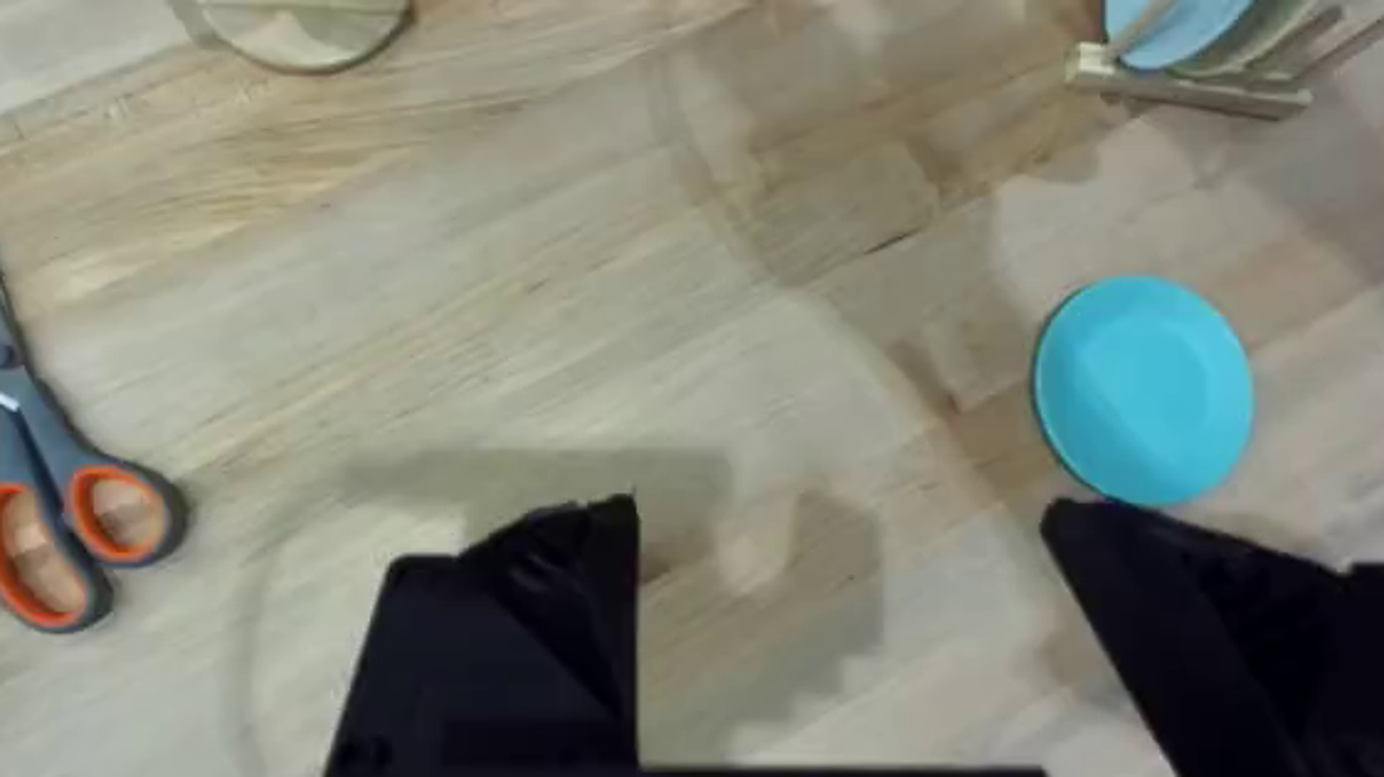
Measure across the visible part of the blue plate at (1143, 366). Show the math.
True size ≈ 11.3 cm
Edges: (1034, 390), (1252, 390)
Size in the image = 1252 − 1034 = 218 px
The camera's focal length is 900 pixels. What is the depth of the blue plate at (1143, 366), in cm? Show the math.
Distance = focal length × true size / size in the image = 900 × 11.3 / 218 = 46.7 cm
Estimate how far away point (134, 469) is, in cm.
38.2
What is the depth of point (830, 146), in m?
0.447
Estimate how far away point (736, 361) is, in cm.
42.8
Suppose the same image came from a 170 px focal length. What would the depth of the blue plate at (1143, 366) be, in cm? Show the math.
Distance = focal length × true size / size in the image = 170 × 11.3 / 218 = 8.8 cm
